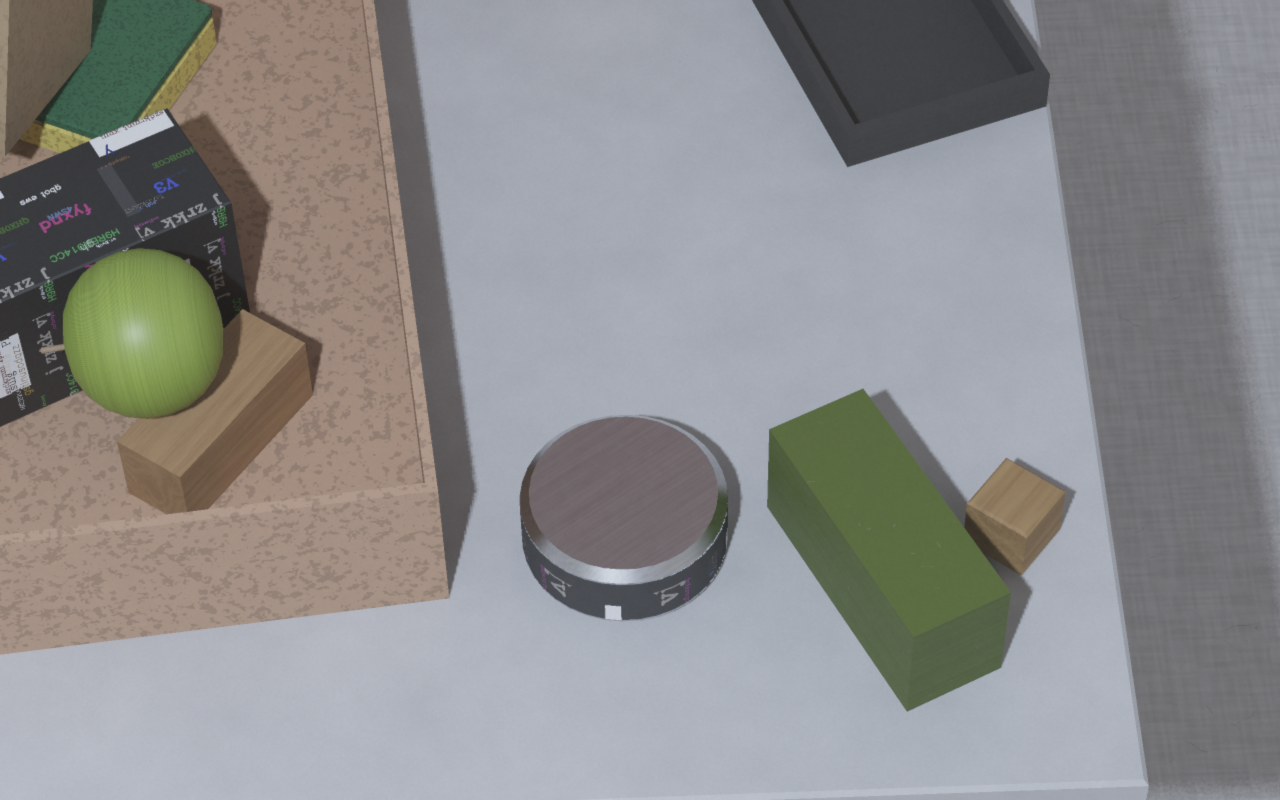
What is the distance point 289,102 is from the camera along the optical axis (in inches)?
60.74

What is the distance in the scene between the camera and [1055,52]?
8.305 feet

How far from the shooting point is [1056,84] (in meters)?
2.51

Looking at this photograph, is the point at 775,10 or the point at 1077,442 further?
the point at 775,10

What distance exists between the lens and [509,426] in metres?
1.43

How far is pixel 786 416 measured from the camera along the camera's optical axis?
1.43 meters

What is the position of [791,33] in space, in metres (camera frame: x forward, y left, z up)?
(1.540, -0.069, 0.168)

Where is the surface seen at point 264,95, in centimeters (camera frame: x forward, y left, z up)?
(154.6, 17.3, 14.0)

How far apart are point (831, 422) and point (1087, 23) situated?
1.25 meters

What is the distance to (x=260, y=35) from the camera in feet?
5.15

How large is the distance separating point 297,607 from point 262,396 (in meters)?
0.09

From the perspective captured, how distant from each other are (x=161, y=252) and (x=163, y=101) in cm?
18.3

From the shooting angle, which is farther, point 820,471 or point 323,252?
point 323,252

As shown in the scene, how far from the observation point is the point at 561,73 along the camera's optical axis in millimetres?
1556

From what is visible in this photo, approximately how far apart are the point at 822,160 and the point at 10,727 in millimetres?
448

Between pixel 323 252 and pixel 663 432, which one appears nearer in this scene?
pixel 663 432

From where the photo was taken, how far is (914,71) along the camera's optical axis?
1.55 metres
